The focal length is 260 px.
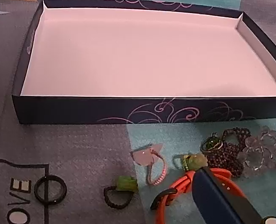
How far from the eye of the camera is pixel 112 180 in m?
0.18

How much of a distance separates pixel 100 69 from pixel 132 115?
0.08 m

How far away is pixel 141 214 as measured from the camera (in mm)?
165

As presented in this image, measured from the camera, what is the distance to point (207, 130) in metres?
0.23

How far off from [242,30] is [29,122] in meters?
0.33

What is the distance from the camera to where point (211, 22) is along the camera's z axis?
360mm

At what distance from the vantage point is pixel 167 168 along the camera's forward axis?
19.3cm

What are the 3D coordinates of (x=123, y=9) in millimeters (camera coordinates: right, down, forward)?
(-16, -136, 328)

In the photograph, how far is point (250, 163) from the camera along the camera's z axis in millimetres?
202

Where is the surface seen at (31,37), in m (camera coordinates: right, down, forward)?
(-0.108, -0.077, 0.243)

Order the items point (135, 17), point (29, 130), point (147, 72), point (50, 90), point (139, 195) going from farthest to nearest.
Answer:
point (135, 17) → point (147, 72) → point (50, 90) → point (29, 130) → point (139, 195)

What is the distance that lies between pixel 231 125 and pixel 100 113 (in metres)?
0.12

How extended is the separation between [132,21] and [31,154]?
23.1cm

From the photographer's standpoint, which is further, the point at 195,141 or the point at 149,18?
the point at 149,18

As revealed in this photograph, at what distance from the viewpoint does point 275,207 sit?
0.591ft

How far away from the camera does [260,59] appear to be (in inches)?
12.90

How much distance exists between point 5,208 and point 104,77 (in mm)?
153

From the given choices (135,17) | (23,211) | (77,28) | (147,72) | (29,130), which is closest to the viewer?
(23,211)

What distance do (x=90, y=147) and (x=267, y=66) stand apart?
259mm

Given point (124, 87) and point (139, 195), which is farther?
point (124, 87)

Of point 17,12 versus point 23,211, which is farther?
point 17,12

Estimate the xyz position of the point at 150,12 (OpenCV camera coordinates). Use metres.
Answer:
(0.021, -0.134, 0.336)

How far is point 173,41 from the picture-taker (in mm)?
317
